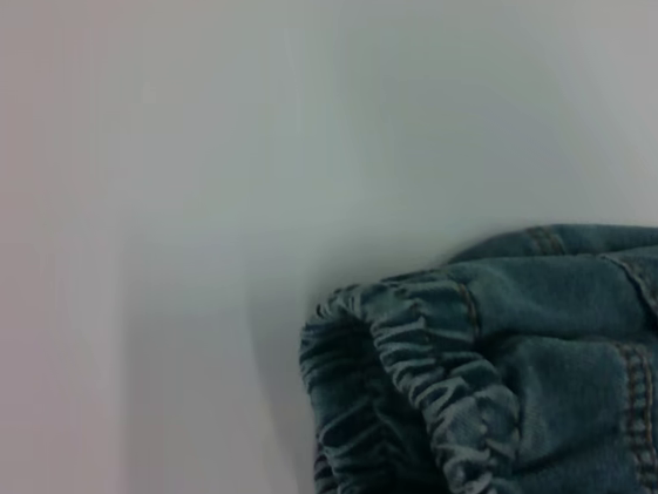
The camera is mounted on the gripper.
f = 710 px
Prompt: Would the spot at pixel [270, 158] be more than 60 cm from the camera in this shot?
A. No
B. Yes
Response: A

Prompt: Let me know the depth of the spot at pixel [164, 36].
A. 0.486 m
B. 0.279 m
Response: B

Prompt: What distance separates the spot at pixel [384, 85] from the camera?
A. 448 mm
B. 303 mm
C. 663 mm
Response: B

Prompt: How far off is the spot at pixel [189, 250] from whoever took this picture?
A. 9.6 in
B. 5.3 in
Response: A

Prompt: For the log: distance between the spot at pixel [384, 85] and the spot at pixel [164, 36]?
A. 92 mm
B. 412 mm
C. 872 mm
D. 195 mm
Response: A

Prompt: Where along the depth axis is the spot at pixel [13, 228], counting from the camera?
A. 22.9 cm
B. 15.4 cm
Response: A

